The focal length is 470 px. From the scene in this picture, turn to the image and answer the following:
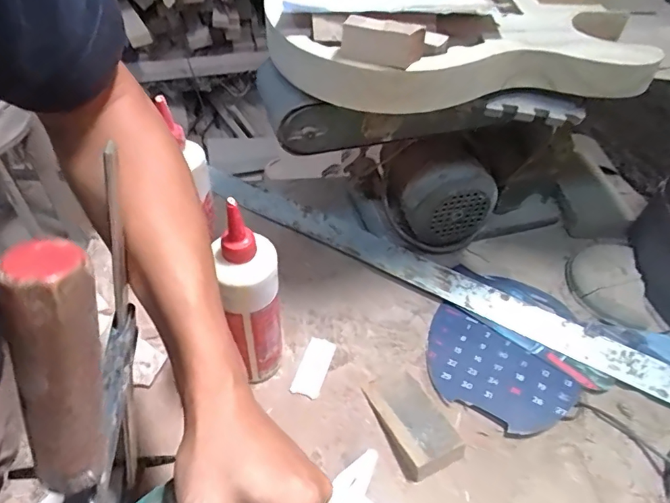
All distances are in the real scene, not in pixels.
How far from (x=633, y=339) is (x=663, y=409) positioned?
98mm

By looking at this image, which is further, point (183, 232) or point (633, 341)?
point (633, 341)

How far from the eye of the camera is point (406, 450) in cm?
47.4

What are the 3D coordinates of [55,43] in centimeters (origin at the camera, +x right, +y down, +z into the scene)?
(-15.7, -11.7, 26.4)

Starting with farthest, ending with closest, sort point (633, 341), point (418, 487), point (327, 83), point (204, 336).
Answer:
point (633, 341) > point (418, 487) > point (327, 83) > point (204, 336)

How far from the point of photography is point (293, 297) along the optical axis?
61.9 cm

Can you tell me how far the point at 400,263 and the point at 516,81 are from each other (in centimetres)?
28.1

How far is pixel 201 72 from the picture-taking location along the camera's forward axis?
4.936 feet

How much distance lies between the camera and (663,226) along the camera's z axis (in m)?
0.632

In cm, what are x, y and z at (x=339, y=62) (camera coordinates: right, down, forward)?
(0.4, -16.4, 40.6)

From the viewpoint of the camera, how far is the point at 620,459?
48.7 cm

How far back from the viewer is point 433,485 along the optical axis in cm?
46.6

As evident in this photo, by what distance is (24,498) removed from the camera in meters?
0.443

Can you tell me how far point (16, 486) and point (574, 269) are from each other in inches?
27.12

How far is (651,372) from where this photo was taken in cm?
53.9

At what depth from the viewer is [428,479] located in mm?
469

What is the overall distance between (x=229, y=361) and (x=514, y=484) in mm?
338

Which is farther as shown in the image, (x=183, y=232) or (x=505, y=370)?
(x=505, y=370)

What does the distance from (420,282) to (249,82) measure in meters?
1.218

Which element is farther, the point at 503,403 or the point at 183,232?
the point at 503,403

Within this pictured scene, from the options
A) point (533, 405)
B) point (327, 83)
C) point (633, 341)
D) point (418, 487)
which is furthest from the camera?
point (633, 341)

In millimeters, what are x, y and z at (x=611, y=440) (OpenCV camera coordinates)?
(296, 202, 502)
